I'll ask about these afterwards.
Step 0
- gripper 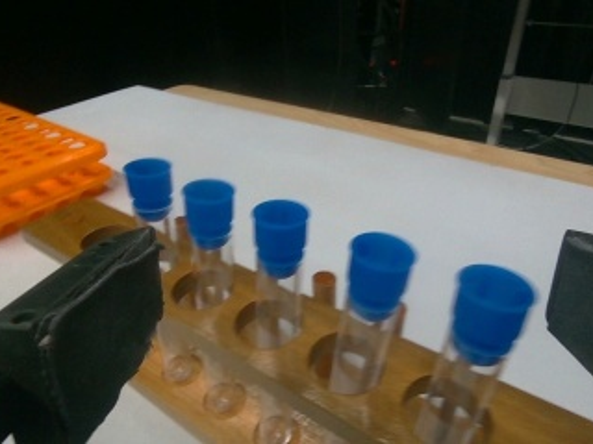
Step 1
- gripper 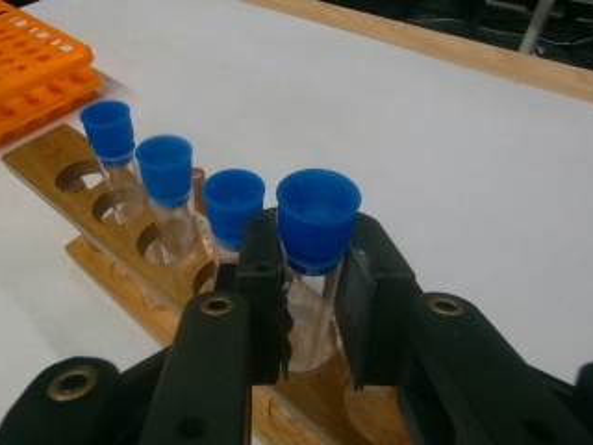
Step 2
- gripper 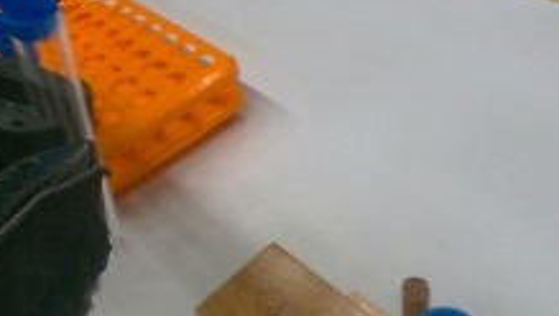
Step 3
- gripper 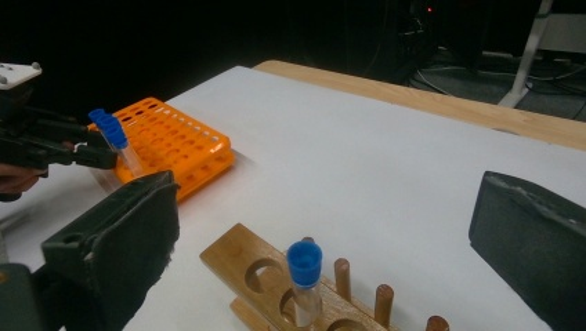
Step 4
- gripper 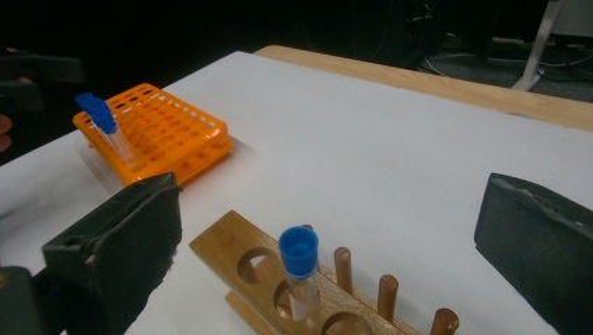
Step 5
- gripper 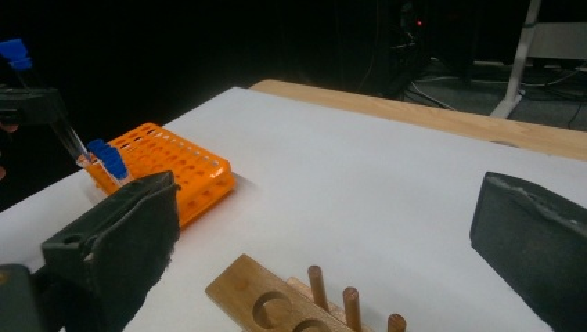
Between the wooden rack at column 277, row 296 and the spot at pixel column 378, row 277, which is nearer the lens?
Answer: the wooden rack at column 277, row 296
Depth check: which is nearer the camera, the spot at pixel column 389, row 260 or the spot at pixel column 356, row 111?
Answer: the spot at pixel column 389, row 260
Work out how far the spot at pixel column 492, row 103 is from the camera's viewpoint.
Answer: about 1583 mm
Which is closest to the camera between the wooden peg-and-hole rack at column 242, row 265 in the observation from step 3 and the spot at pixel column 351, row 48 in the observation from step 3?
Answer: the wooden peg-and-hole rack at column 242, row 265 in the observation from step 3
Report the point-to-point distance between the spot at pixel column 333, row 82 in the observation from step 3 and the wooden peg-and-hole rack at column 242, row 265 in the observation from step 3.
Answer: about 488 mm
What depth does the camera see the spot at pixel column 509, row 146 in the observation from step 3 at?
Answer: about 350 mm
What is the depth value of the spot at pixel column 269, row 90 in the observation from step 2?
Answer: about 400 mm
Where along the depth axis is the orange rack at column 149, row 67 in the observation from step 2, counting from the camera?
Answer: about 368 mm
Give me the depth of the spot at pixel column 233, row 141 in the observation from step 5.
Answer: about 508 mm
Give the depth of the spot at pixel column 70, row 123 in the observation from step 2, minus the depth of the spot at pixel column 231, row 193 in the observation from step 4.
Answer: -175 mm
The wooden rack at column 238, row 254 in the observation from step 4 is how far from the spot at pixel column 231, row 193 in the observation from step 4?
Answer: about 171 mm
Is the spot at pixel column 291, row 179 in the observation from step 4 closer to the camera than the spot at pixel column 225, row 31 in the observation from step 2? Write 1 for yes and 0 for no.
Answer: 1
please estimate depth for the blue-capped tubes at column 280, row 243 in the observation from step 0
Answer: about 111 mm
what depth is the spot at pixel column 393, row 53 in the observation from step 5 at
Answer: about 1673 mm
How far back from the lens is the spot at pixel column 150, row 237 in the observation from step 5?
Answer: about 71 mm
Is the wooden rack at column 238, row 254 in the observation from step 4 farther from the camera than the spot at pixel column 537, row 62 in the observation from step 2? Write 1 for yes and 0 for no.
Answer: 0
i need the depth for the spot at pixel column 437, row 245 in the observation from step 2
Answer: about 279 mm
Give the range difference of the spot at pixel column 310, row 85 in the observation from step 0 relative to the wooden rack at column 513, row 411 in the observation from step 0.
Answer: about 1516 mm
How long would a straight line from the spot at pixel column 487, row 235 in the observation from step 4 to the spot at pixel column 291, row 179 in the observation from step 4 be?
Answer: about 263 mm
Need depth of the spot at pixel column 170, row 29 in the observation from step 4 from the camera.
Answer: about 1111 mm
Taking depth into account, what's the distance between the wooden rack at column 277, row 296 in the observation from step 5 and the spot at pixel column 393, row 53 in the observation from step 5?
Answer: about 1745 mm
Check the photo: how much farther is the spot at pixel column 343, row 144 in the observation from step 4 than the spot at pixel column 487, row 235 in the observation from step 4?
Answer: about 289 mm
